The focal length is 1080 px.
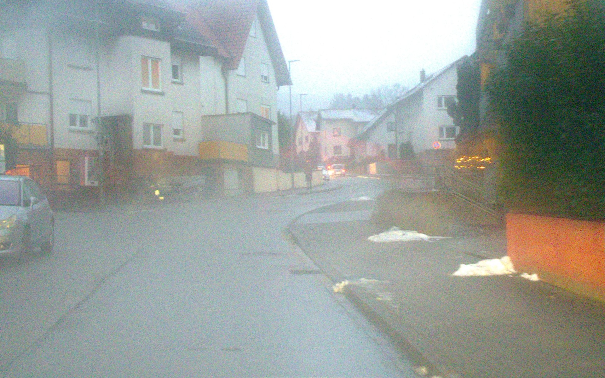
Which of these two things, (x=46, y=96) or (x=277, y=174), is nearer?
(x=46, y=96)

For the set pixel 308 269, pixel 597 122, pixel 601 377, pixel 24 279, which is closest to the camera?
pixel 601 377

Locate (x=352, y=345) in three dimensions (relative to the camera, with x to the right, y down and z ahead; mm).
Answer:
(462, 1409, 9556)

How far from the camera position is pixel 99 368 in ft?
27.5

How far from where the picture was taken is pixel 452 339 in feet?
30.1

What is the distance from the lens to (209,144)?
182 feet

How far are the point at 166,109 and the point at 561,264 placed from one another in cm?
3947

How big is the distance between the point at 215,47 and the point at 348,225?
3023 cm

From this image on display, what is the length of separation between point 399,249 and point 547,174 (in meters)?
6.94

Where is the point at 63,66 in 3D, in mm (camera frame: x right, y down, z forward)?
(-10261, -5110, 46656)

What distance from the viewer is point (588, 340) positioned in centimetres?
870

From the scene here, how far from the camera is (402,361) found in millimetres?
8715

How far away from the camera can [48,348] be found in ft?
31.6

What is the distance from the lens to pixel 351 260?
18002 mm

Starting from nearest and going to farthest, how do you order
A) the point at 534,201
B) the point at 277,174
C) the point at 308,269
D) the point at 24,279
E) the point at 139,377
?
the point at 139,377 < the point at 534,201 < the point at 24,279 < the point at 308,269 < the point at 277,174

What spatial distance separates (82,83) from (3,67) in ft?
11.4

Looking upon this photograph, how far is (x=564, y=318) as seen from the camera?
1000 cm

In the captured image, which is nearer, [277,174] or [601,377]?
[601,377]

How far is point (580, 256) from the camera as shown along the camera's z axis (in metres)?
11.4

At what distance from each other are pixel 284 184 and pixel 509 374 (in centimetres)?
5535

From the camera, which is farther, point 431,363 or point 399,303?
point 399,303

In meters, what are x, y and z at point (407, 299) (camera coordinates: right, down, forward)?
(1.20, 1.28, 12.15)

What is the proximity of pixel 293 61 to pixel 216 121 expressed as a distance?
1497cm
